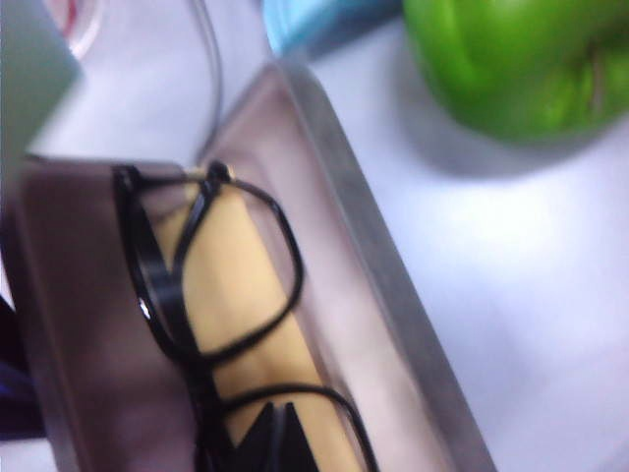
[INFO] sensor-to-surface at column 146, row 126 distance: 19 centimetres
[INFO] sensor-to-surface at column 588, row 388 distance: 14 centimetres
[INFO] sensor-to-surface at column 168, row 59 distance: 19 centimetres
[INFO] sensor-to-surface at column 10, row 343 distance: 12 centimetres
